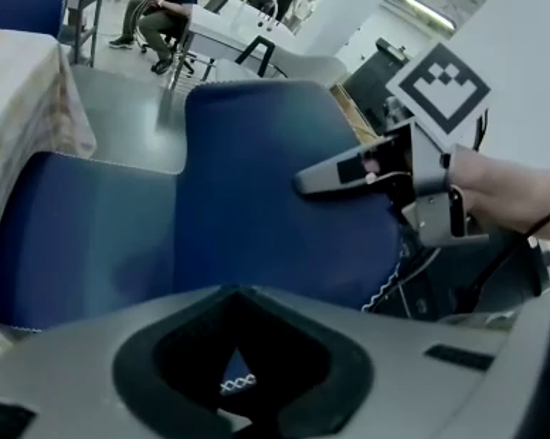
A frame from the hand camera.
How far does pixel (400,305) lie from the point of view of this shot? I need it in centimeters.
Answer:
83.6 centimeters
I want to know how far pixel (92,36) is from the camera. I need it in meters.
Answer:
0.810 meters
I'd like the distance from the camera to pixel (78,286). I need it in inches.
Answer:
11.4 inches
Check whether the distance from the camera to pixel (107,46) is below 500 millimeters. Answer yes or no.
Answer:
no
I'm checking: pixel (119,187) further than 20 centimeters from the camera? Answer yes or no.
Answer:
yes
